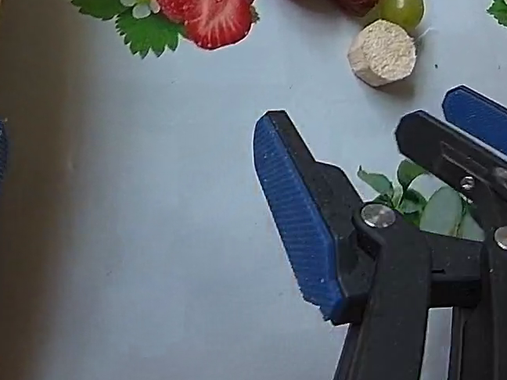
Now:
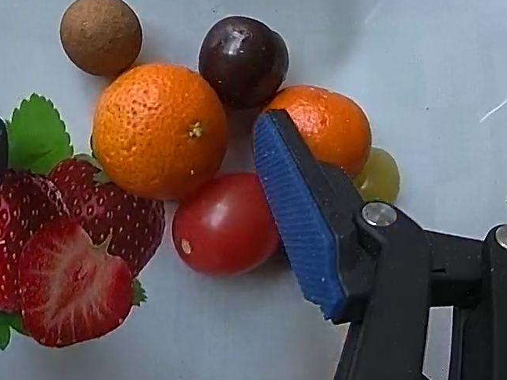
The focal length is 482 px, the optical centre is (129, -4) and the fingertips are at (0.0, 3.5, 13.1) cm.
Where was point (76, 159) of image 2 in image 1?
out of view
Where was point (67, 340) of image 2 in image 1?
[214, 44]
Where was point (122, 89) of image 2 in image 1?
out of view
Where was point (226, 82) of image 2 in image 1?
out of view
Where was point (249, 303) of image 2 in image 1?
[323, 32]
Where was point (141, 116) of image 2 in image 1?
out of view
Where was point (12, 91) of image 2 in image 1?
out of view
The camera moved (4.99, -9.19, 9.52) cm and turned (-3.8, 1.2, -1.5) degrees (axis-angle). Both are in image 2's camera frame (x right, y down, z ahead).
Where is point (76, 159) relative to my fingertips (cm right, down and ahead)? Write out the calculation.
Match in image 1: out of view, so can't triangulate
Depth ~ 13.2 cm
Right of the camera ~ -1.5 cm
Down from the camera ~ 4.7 cm
From the fingertips = (right, down, depth) - fingertips = (-1.5, 4.7, 13.2) - (0.0, 3.5, 13.1) = (-1.5, 1.2, 0.1) cm
Is that point where the fingertips would close? maybe
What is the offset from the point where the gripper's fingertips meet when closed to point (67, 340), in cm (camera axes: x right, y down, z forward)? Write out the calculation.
Match in image 1: (214, 44)
Lens distortion: too large to triangulate
Depth ~ 11.3 cm
Right of the camera ~ -1.8 cm
Down from the camera ~ 10.0 cm
From the fingertips = (right, down, depth) - fingertips = (-1.8, 10.0, 11.3) - (0.0, 3.5, 13.1) = (-1.8, 6.5, -1.8) cm
Is that point where the fingertips would close? no
